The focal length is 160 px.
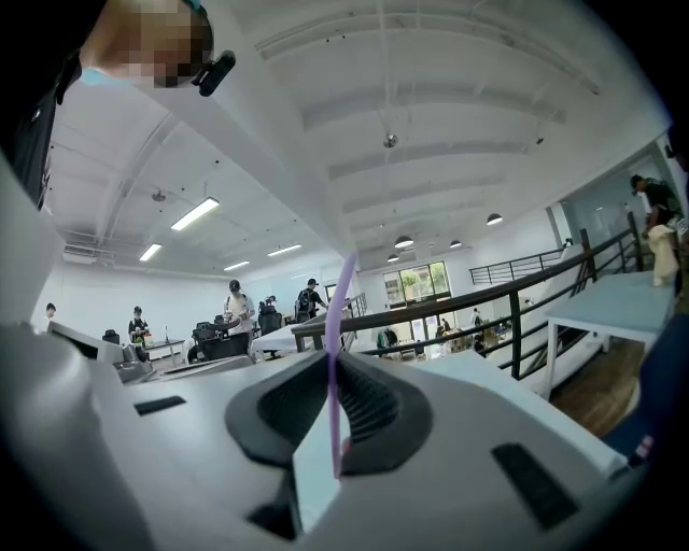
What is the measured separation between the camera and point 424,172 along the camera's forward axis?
319.1cm

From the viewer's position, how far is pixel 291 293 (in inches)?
208.50

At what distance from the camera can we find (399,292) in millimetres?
5714

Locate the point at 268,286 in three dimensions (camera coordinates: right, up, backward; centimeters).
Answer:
(-246.9, -46.2, -538.9)

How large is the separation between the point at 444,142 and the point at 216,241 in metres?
6.253

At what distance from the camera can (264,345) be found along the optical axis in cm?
197.5

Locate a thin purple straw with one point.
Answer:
[333, 331]

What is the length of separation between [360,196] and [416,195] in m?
1.535

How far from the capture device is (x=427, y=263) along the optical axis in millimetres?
5583

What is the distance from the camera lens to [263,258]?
5.546 m

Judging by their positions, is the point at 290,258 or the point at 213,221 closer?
the point at 213,221

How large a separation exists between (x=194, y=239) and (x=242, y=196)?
93.49 inches

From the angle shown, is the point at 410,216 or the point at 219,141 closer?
the point at 219,141

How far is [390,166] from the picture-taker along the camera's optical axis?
9.621ft

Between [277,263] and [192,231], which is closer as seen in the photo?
[192,231]

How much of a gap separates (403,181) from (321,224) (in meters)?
2.733

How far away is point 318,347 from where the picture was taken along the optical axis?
1.026 metres

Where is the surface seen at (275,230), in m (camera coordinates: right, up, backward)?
(-1.970, 1.310, -4.696)
